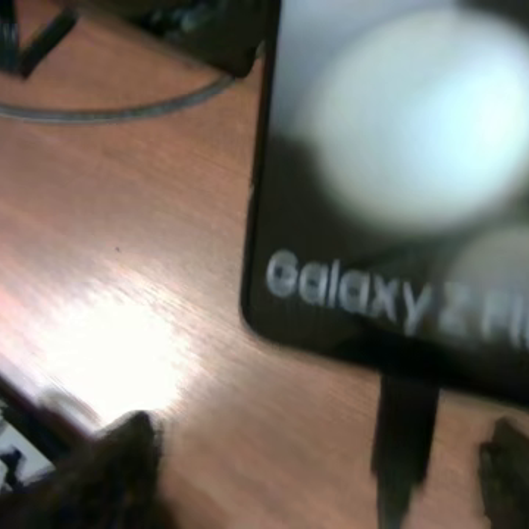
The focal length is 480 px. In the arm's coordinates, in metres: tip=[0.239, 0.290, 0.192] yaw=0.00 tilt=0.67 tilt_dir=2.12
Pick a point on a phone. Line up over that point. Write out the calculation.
Phone: pixel (487, 131)
Where the gripper would land: (457, 363)
Error right in the picture ≈ 0.034 m
Error up in the picture ≈ 0.052 m
Picture right, in the arm's axes = (cos(yaw), sin(yaw)) = (cos(0.00), sin(0.00)) = (1.000, 0.000)
Picture up, in the arm's axes = (-sin(yaw), cos(yaw)) = (0.000, 1.000)
Move = error right × picture right + error up × picture up = 0.034 × (1.000, 0.000) + 0.052 × (0.000, 1.000) = (0.034, 0.052) m
Target = tip + move = (0.239, 0.290) + (0.034, 0.052) = (0.273, 0.342) m
Length of the move = √(0.034² + 0.052²) = 0.062 m
Lined up before moving (within 0.02 m)? 0.062 ≥ 0.02, so no
